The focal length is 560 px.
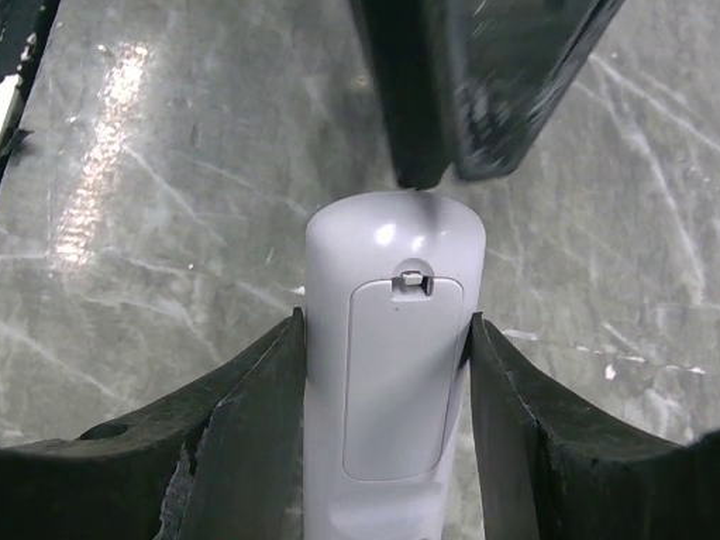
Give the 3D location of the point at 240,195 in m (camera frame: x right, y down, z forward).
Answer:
(-0.045, -0.028, 0.215)

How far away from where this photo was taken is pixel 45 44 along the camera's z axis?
0.20 metres

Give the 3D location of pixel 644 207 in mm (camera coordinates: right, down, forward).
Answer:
(145, -32, 271)

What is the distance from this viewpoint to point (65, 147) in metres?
0.20

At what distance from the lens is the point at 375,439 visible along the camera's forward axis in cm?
14.7

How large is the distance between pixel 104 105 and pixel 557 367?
211 mm

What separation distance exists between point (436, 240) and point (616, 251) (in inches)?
6.68

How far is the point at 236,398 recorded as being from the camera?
0.10m

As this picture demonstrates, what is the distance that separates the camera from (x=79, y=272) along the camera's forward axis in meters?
0.20

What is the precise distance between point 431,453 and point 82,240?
0.451ft

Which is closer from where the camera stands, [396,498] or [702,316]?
[396,498]

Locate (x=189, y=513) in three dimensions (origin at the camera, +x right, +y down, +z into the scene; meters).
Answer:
(-0.022, 0.031, 0.072)

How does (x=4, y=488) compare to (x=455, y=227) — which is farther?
(x=455, y=227)

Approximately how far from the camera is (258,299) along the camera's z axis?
211 mm

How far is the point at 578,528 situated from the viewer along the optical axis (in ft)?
0.18

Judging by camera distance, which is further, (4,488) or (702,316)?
(702,316)

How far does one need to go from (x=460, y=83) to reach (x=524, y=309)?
6.39 inches

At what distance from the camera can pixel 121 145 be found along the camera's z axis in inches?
8.09

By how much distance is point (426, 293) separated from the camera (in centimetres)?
13.4

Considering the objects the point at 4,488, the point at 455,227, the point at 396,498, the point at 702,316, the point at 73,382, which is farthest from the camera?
the point at 702,316

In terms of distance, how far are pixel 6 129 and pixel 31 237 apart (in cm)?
3.8

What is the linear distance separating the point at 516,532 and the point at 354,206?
0.08 meters

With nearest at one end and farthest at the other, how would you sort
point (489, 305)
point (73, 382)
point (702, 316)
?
point (73, 382) → point (489, 305) → point (702, 316)
